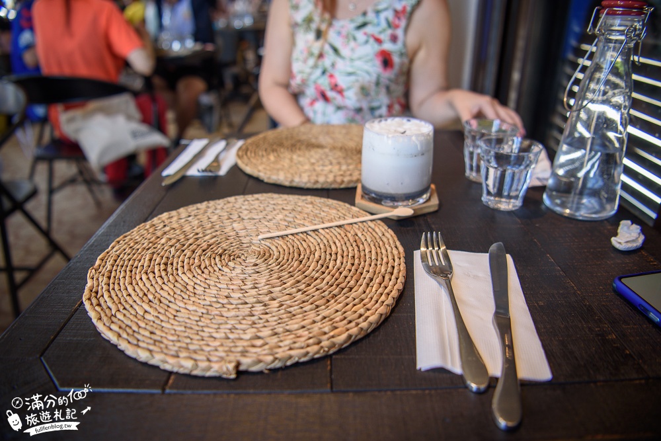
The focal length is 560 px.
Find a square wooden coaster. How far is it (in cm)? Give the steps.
Pixel: (385, 209)
Edges: (355, 203), (437, 204)
Apparent size = sqrt((437 - 355)**2 + (204 - 203)**2) = 82 px
Real size ~ 10.6 cm
Distance = focal length * real size / apparent size = 560 * 10.6 / 82 = 72.4 cm
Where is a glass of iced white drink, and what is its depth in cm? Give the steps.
Pixel: (396, 160)
Edges: (394, 205), (400, 116)
Apparent size = sqrt((400 - 394)**2 + (205 - 116)**2) = 89 px
Real size ~ 11.1 cm
Distance = focal length * real size / apparent size = 560 * 11.1 / 89 = 69.8 cm
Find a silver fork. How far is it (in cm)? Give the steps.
Pixel: (442, 278)
Edges: (427, 233), (482, 391)
Apparent size = sqrt((482 - 427)**2 + (391 - 233)**2) = 167 px
Real size ~ 16.5 cm
Distance = focal length * real size / apparent size = 560 * 16.5 / 167 = 55.3 cm
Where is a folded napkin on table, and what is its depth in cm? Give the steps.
Pixel: (474, 319)
Edges: (415, 281), (551, 375)
Apparent size = sqrt((551 - 415)**2 + (375 - 281)**2) = 165 px
Real size ~ 15.2 cm
Distance = focal length * real size / apparent size = 560 * 15.2 / 165 = 51.6 cm
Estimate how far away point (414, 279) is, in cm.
57.4
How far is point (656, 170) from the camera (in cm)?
75.0
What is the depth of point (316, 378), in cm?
45.6
